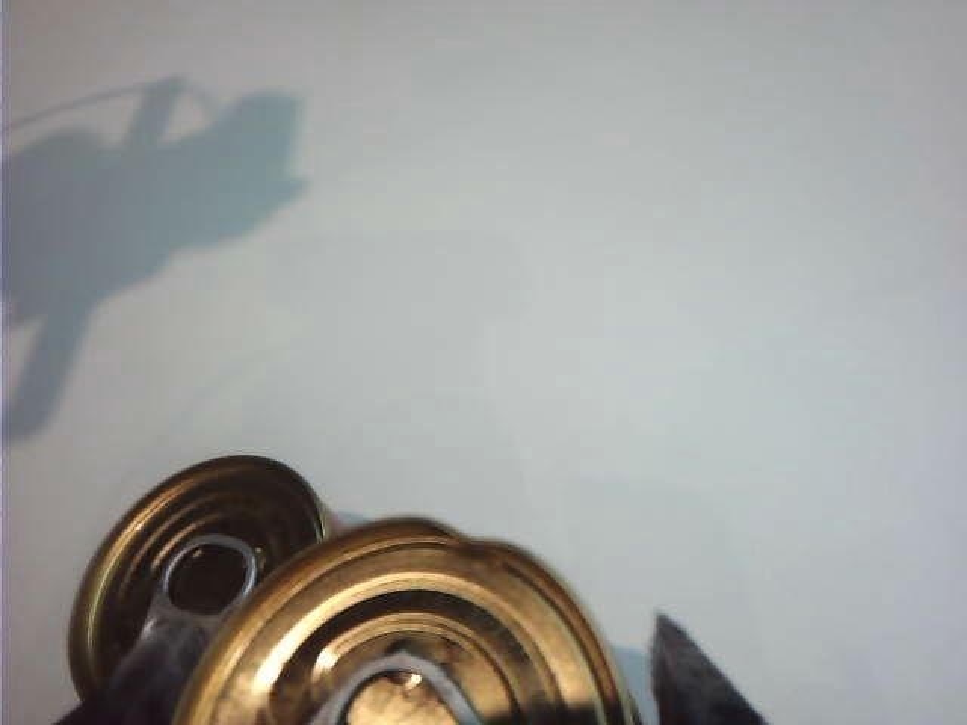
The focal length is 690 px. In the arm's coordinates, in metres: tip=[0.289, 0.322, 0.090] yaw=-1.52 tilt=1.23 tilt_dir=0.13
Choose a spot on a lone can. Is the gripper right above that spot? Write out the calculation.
Lone can: at (197, 568)
Where the gripper would land: (427, 627)
Offset right in the image ≈ -0.055 m
Offset up in the image ≈ 0.020 m
Image right, in the arm's axes = (cos(yaw), sin(yaw)) = (cos(-1.52), sin(-1.52)) = (0.051, -0.999)
Image up, in the arm's axes = (-sin(yaw), cos(yaw)) = (0.999, 0.051)
Move = offset right × image right + offset up × image up = -0.055 × (0.051, -0.999) + 0.020 × (0.999, 0.051) = (0.017, 0.056) m
Goal = tip + move = (0.289, 0.322) + (0.017, 0.056) = (0.306, 0.378) m
Distance to move = √(0.017² + 0.056²) = 0.059 m
Lined up (within 0.02 m)? 0.059 ≥ 0.02, so no
